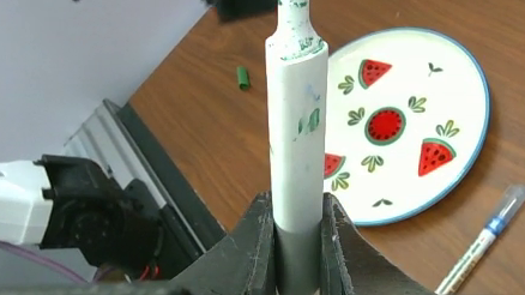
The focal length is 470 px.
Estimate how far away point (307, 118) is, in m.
0.100
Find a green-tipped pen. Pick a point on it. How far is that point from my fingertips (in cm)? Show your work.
Where the fingertips would meet: pixel (298, 205), depth ≈ 14.9 cm
Green-tipped pen: pixel (296, 130), depth ≈ 10.1 cm
Ahead = object depth − fingertip depth = 10.1 − 14.9 = -4.8 cm
Right of the fingertips ≈ 0.0 cm
Down from the fingertips ≈ -2.2 cm
Distance = √(ahead² + right² + down²) = √((-4.8)² + 0.0² + (-2.2)²) = 5.3 cm
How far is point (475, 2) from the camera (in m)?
0.469
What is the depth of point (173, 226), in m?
0.529
